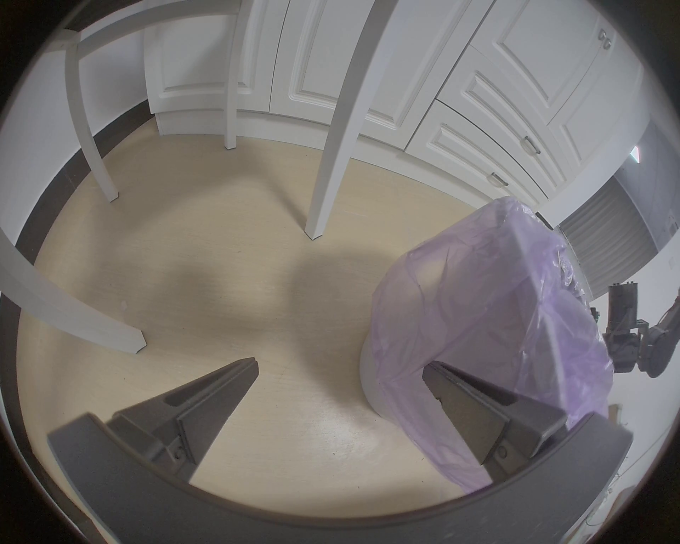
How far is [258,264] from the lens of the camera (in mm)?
274

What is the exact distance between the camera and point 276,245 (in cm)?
29.9

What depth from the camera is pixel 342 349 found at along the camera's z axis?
0.252 m

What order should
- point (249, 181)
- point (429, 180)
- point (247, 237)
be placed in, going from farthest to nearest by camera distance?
point (429, 180)
point (249, 181)
point (247, 237)

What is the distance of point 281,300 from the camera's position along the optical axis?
25.9cm

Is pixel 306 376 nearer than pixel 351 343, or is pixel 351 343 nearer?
pixel 306 376

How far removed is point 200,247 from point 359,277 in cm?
27.4

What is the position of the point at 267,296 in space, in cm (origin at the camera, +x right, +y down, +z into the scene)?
(-10.5, 3.4, 25.5)

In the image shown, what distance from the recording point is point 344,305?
0.936ft

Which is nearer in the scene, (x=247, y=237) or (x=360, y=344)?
(x=360, y=344)

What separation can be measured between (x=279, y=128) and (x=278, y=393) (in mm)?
615

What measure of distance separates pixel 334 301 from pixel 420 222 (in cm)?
33.9

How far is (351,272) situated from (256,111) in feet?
1.644

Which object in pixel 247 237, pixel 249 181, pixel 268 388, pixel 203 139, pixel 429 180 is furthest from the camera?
pixel 429 180

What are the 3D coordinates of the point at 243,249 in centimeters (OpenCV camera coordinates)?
(-15.6, -3.9, 27.8)

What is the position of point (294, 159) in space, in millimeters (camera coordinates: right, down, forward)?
(-121, -305, 437)

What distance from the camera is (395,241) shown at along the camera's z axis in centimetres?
39.2

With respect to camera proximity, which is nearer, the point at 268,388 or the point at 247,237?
the point at 268,388

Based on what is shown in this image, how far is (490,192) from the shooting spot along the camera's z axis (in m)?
0.565

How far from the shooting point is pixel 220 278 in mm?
245

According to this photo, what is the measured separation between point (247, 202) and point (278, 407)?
0.352m

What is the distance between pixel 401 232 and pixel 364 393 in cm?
34.3

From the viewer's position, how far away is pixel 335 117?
0.159 m
